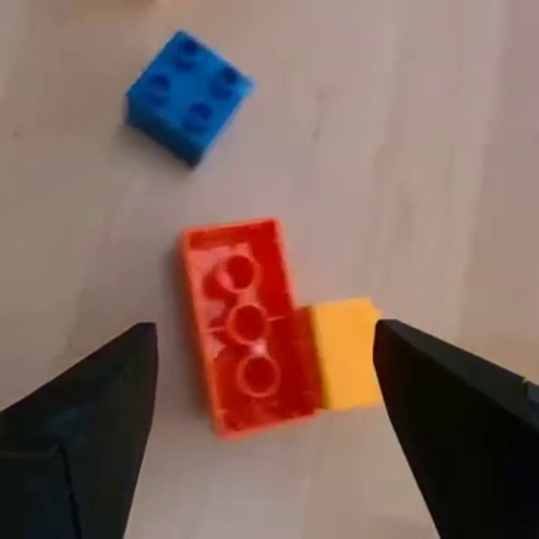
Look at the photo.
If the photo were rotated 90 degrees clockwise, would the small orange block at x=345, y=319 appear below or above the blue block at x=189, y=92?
Below
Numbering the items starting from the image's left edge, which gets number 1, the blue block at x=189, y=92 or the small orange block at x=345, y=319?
The blue block
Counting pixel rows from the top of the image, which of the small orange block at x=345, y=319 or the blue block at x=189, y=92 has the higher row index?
The small orange block
